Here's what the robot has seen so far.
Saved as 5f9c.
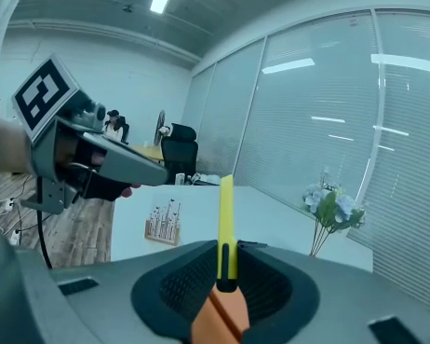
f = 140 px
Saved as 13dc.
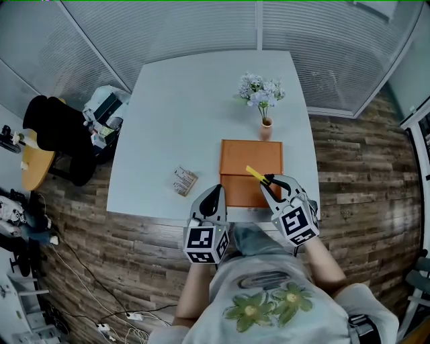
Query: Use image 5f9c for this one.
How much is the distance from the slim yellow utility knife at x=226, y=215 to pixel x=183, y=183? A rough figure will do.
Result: 108 cm
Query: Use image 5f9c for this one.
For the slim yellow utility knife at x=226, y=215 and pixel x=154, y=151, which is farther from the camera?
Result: pixel x=154, y=151
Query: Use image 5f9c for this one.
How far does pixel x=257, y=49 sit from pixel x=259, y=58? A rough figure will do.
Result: 18 cm
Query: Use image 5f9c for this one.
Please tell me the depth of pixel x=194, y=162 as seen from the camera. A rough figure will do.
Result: 169 cm
